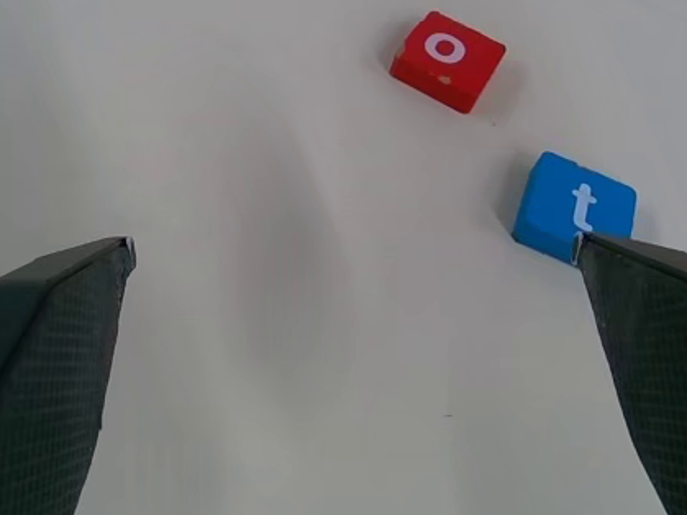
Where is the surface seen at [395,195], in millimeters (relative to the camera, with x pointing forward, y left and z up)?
(183, -15, 18)

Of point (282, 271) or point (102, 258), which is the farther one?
point (282, 271)

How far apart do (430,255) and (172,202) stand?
0.07 meters

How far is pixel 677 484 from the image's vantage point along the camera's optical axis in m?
0.08

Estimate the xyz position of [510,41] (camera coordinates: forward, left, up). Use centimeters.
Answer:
(22.2, -5.8, 7.5)

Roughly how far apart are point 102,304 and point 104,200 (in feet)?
0.28

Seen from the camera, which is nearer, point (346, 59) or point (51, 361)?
point (51, 361)

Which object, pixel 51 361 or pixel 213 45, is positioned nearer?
pixel 51 361

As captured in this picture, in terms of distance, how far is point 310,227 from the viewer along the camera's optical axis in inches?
6.83

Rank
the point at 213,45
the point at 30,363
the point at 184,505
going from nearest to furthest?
the point at 30,363, the point at 184,505, the point at 213,45

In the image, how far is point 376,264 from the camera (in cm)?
17.1

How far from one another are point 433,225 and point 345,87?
2.14 inches

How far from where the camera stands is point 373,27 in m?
0.21

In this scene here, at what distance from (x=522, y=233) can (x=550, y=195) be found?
0.01 m

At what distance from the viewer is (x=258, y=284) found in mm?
163

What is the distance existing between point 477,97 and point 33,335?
6.36 inches

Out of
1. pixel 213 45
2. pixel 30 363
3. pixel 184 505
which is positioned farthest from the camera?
pixel 213 45

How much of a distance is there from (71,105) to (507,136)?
5.14 inches

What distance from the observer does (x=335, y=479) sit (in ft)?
0.47

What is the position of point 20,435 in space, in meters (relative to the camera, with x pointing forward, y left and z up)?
(0.065, 0.032, -0.018)

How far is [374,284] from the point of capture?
0.17 metres

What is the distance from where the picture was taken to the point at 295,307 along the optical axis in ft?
0.53

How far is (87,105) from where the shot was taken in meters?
0.18
